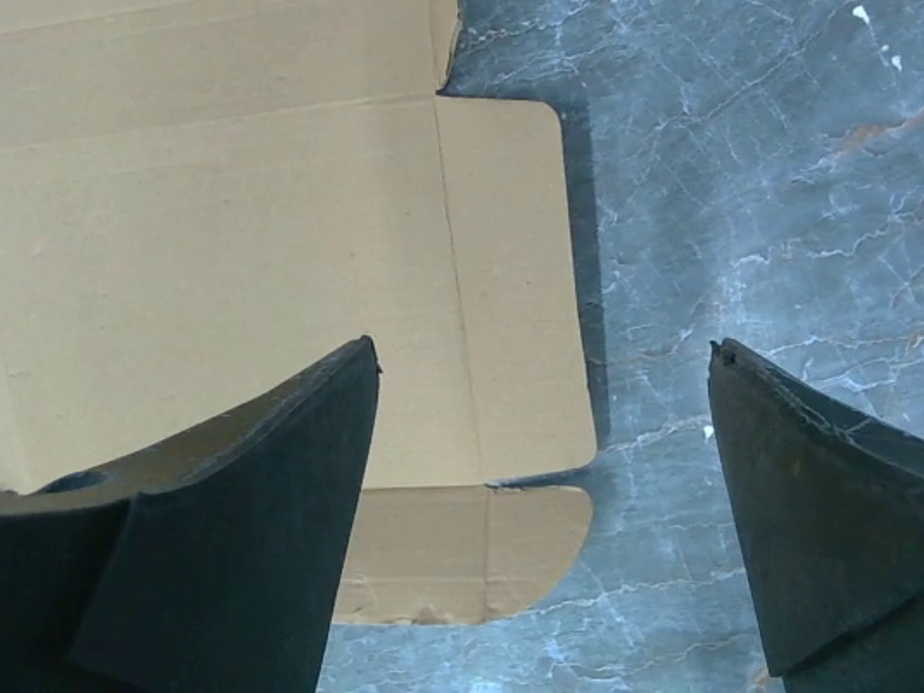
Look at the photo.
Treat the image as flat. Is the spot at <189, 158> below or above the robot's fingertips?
above
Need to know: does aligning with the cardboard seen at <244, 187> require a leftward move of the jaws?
yes
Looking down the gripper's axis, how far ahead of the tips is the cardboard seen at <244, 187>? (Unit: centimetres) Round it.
15 centimetres
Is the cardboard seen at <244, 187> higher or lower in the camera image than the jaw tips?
higher
